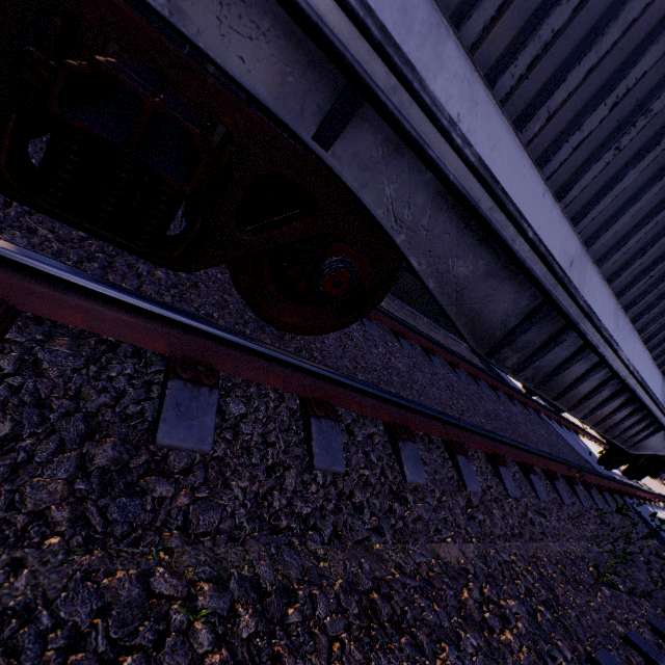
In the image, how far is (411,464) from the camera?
2.25 metres

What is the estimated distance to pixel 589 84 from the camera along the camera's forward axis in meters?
1.60

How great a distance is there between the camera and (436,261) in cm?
180

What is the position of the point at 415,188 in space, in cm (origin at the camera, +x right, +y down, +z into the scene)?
(38, -66, 152)

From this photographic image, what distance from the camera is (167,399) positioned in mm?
1350

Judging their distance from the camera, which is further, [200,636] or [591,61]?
[591,61]

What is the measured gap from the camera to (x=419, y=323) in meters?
8.05

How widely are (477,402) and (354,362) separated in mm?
2823

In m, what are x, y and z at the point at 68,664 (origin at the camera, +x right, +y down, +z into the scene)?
(-0.60, 0.75, 0.75)

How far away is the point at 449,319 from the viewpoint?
6.92 ft

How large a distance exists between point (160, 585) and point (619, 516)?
7.10 meters

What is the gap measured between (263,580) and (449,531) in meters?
1.41

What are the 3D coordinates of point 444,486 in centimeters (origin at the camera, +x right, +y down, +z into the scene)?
(81, 113, 243)

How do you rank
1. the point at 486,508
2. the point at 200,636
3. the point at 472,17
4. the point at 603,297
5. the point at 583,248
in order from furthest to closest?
the point at 486,508
the point at 603,297
the point at 583,248
the point at 472,17
the point at 200,636

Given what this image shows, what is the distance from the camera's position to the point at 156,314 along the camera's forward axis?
1417 millimetres

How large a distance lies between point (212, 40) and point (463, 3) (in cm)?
95

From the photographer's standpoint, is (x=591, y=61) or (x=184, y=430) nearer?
(x=184, y=430)

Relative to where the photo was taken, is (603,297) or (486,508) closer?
(603,297)

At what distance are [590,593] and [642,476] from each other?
19.4ft

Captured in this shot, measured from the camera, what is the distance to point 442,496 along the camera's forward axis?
2.33 meters

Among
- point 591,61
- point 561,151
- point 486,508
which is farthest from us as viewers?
point 486,508

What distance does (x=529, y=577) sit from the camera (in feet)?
7.43

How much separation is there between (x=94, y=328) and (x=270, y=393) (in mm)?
881
